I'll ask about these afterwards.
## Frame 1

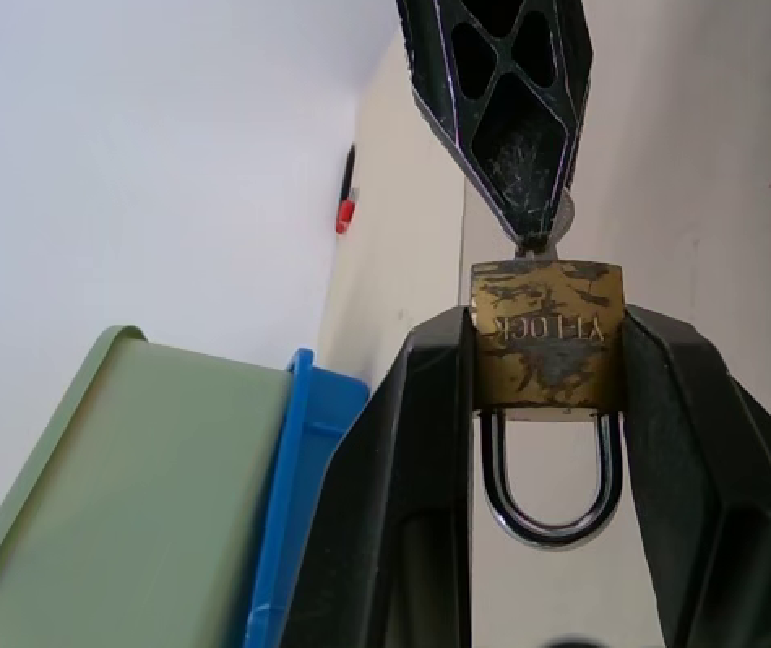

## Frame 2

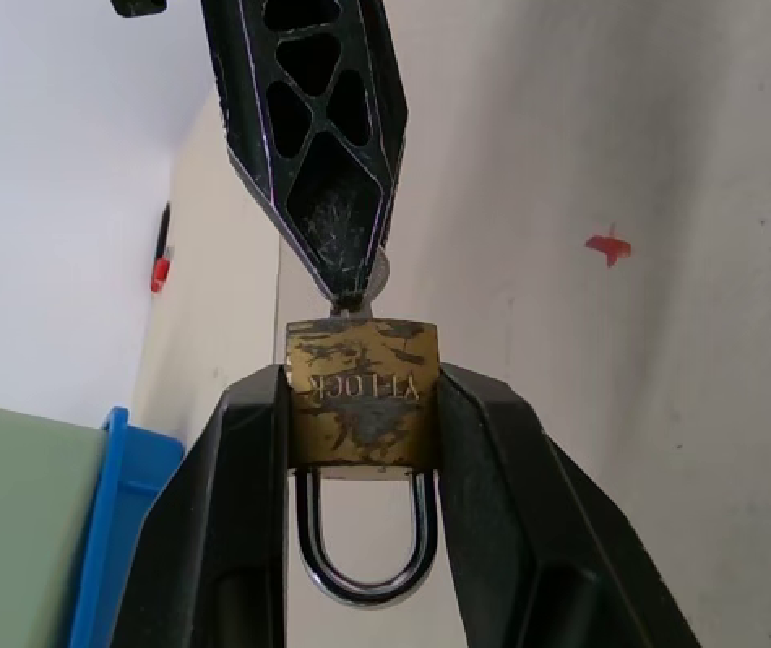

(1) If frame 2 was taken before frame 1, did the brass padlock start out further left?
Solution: yes
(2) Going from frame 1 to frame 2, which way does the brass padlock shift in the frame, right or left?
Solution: left
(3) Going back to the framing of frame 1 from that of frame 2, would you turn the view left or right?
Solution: left
